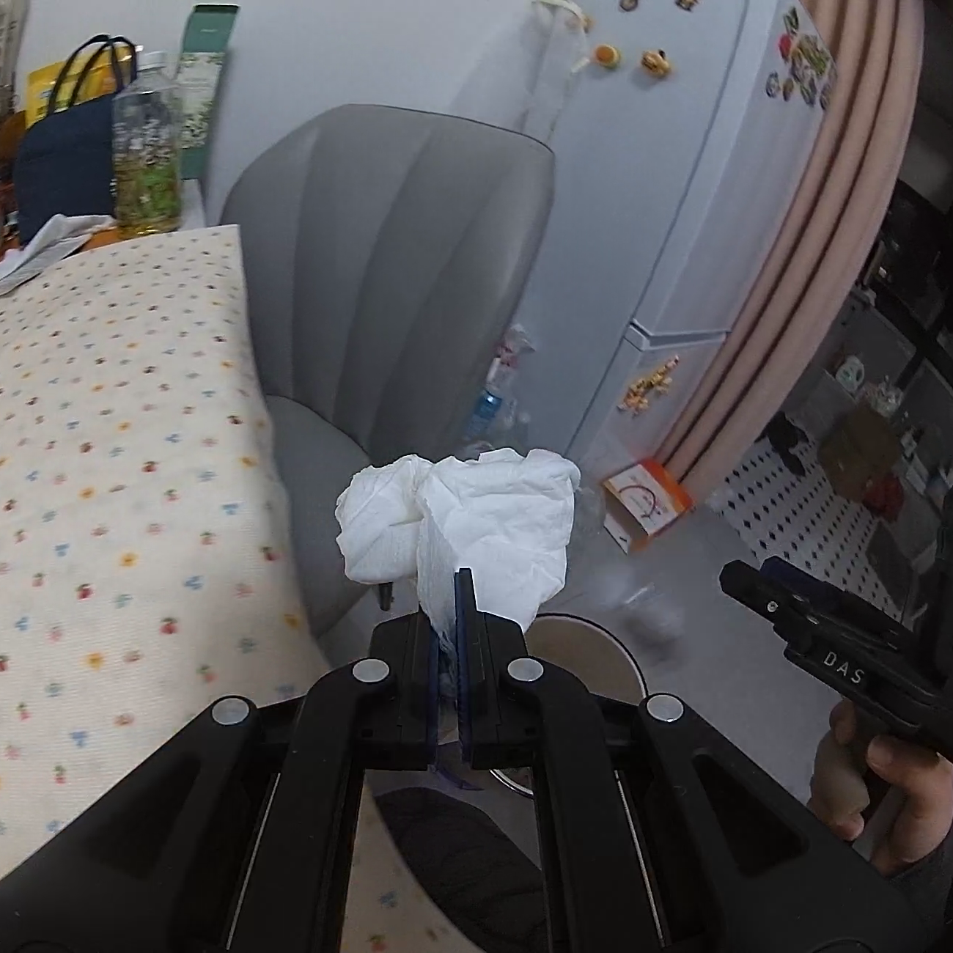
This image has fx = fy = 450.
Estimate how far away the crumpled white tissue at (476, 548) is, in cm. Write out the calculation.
Physical size: about 7.2 cm
Edge pixels: (343, 559), (569, 541)
Size in the image = sqrt((569 - 343)^2 + (559 - 541)^2) = 227 px
Depth = focal length * physical size / size in the image = 450 * 7.2 / 227 = 14.3 cm
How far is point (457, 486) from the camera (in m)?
0.140
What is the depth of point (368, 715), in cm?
7.1
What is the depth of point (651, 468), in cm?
127.7
